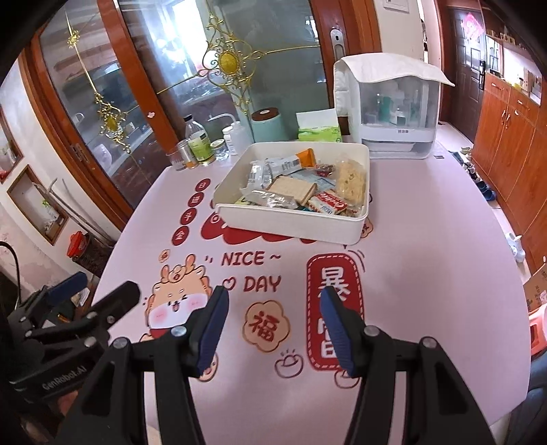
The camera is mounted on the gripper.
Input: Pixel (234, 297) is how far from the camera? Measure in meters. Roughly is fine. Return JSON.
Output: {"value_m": 0.37}
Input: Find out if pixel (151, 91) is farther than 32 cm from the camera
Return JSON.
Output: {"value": true}
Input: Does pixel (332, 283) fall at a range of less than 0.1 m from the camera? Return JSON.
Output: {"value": false}
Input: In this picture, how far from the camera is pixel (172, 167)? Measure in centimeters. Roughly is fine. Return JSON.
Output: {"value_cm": 78}
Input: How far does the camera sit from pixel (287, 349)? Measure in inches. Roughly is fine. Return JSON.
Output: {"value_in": 12}
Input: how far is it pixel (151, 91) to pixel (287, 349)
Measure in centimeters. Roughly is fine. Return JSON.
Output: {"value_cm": 88}
